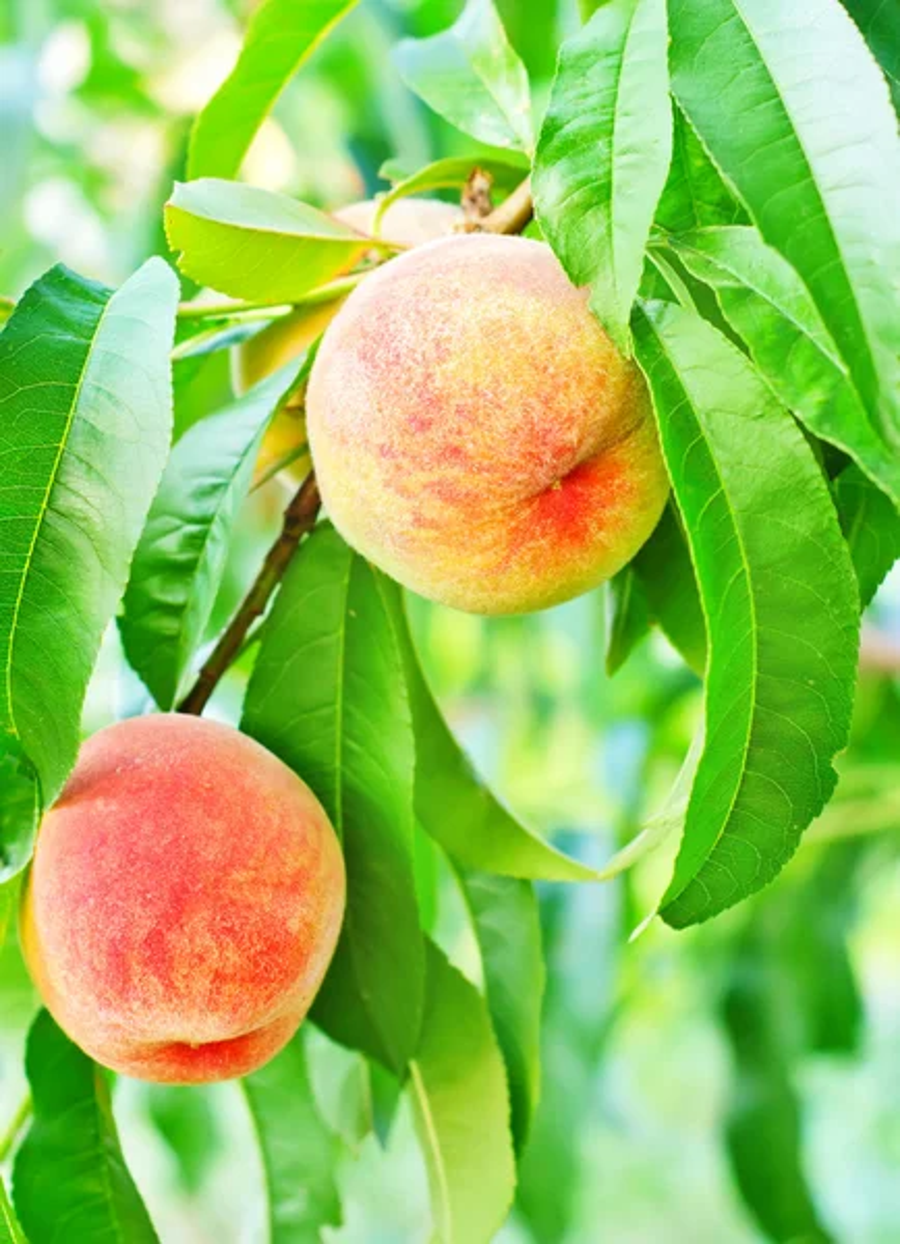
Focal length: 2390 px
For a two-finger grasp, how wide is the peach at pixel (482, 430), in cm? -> 7.3 cm.
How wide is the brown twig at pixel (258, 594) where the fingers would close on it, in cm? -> 0.5 cm.
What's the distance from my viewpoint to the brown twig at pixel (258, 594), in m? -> 0.543 m.
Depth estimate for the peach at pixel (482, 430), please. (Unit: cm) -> 44.9 cm.
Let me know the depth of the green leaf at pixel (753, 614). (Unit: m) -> 0.432 m.
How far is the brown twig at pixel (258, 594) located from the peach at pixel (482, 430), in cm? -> 11.0 cm.
